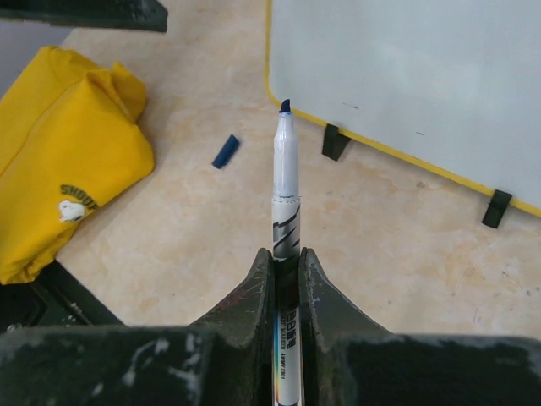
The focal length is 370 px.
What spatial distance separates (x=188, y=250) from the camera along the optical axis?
0.392 m

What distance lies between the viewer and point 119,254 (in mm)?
425

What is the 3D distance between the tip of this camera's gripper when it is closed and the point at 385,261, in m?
0.189

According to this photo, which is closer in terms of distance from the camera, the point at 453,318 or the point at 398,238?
the point at 453,318

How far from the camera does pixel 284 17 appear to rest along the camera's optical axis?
1.092 ft

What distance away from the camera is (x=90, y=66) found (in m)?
0.483

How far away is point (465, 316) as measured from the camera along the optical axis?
0.891 feet

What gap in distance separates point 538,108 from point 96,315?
443 mm

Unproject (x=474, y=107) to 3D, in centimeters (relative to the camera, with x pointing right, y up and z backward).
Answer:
(14.9, 7.0, -25.5)

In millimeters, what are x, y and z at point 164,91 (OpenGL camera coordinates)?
(-142, 150, -507)

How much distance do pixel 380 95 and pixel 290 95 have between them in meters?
0.100

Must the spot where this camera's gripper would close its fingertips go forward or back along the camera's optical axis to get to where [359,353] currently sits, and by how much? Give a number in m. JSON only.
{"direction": "back", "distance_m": 0.117}

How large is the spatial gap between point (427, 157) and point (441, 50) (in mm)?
85

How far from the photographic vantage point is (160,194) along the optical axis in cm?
43.7

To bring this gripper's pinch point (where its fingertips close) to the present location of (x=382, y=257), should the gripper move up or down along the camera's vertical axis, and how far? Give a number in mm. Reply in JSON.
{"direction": "down", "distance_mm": 26}

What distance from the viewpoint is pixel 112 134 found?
1.417 ft

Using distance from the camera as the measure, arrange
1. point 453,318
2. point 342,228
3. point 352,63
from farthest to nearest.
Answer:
point 342,228
point 352,63
point 453,318

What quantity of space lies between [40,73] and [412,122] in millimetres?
474

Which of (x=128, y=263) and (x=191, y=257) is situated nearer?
(x=191, y=257)

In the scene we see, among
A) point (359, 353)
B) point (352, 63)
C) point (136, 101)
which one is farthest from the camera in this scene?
point (136, 101)

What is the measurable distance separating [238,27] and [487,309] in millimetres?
452

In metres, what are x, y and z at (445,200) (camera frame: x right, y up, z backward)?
(0.155, 0.002, -0.312)

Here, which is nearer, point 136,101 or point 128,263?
point 128,263

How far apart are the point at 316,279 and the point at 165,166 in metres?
0.380

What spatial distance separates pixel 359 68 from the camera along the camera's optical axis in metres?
0.304

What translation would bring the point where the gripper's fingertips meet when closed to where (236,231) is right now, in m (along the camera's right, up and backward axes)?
(-0.043, -0.008, -0.231)

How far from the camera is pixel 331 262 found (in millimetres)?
329
